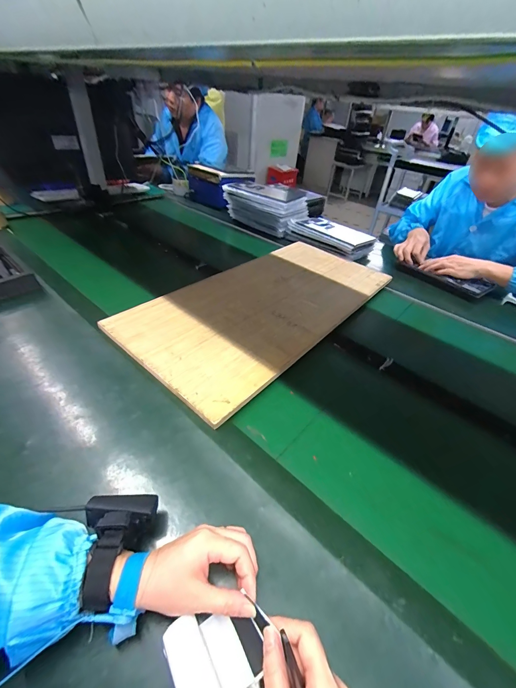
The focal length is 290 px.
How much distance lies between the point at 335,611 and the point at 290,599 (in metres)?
0.05

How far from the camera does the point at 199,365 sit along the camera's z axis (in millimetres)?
514

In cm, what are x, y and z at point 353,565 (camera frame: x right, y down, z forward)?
(10.6, 24.5, 32.0)

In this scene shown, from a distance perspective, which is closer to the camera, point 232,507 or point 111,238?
point 232,507

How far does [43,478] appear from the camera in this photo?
0.38 meters

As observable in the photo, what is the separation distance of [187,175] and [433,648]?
5.099ft

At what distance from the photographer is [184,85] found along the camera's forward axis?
1.04 m

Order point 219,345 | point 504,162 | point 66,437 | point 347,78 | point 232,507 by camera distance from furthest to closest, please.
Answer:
point 504,162 → point 347,78 → point 219,345 → point 66,437 → point 232,507

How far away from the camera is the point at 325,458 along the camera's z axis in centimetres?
41.9

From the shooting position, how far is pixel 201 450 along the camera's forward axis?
40.9 centimetres

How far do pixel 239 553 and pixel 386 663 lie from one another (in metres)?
0.17

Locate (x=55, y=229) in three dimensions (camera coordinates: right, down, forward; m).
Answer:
(-0.772, -0.437, 1.097)

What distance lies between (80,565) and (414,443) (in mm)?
645

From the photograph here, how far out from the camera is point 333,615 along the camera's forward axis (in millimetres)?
290

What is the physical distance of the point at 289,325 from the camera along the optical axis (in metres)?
0.62

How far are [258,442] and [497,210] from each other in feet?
3.43

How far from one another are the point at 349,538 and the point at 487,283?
87.6 cm

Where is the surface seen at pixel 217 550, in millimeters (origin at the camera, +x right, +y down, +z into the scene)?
(-38, 191, 266)

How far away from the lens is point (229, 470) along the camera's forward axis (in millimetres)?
391

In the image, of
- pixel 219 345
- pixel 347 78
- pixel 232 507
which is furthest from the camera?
pixel 347 78

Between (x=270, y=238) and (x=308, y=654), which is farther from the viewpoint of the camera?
(x=270, y=238)

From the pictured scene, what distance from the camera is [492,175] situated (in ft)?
2.58
